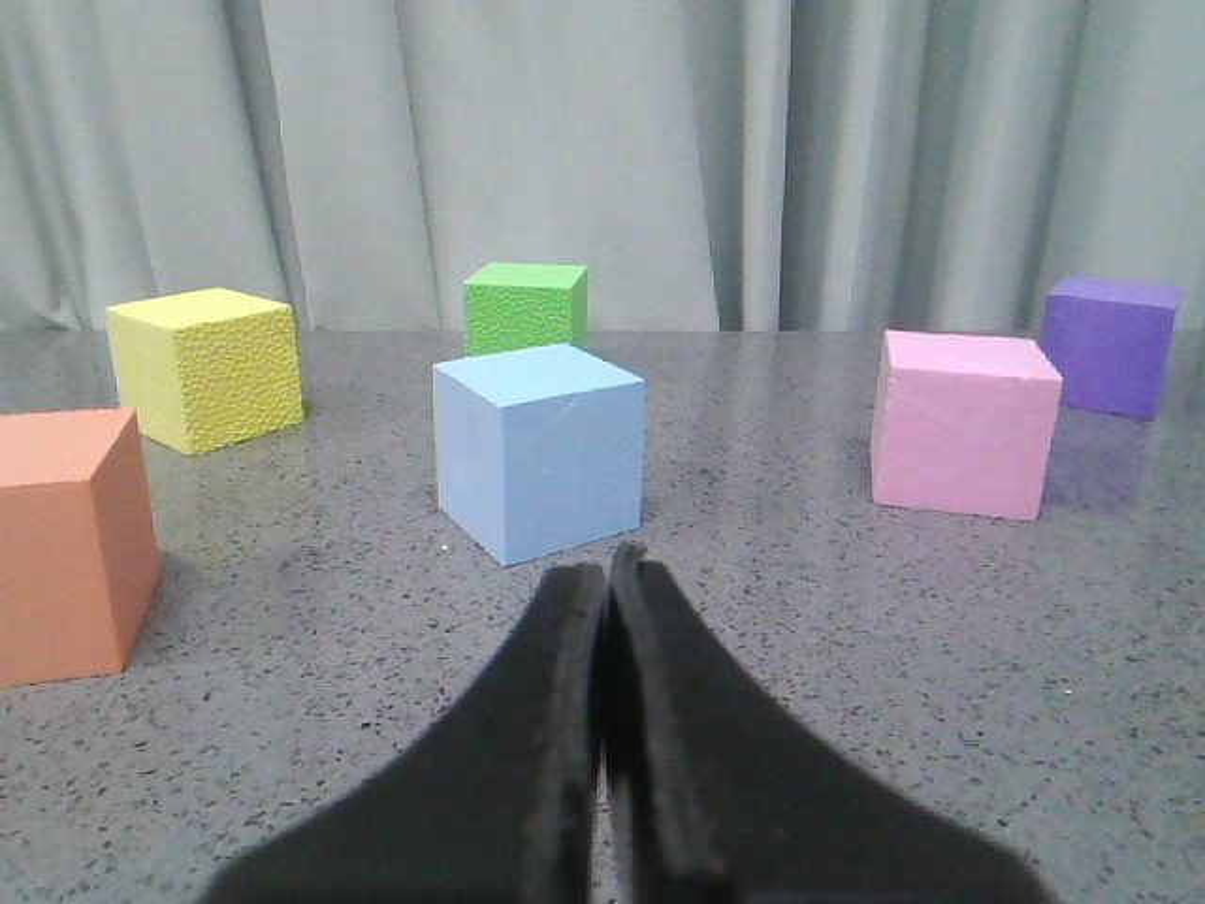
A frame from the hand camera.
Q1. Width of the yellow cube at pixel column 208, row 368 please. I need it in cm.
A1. About 8.1 cm

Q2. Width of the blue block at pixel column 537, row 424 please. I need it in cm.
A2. About 8.1 cm

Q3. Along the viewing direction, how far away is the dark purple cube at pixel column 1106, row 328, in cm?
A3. About 48.3 cm

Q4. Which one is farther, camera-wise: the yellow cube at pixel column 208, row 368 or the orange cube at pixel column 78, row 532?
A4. The yellow cube

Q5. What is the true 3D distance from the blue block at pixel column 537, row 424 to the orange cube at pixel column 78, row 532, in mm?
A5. About 140 mm

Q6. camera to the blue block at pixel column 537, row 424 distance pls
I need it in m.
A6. About 0.320 m

